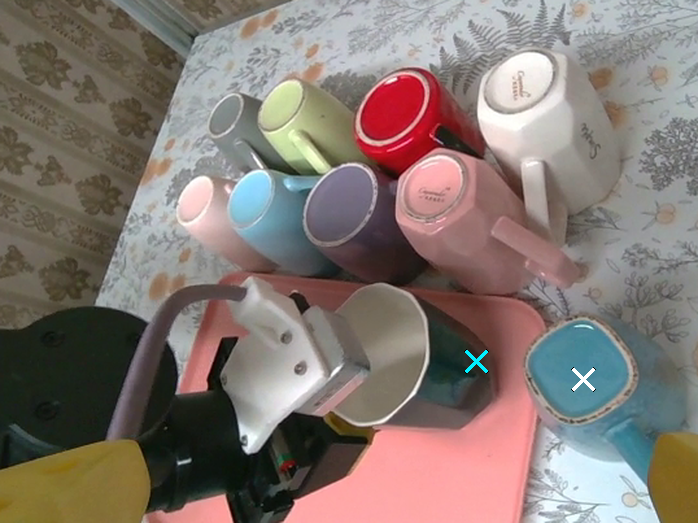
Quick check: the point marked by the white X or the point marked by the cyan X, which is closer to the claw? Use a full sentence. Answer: The jaws are nearer to one of the point marked by the white X and the point marked by the cyan X, namely the point marked by the white X.
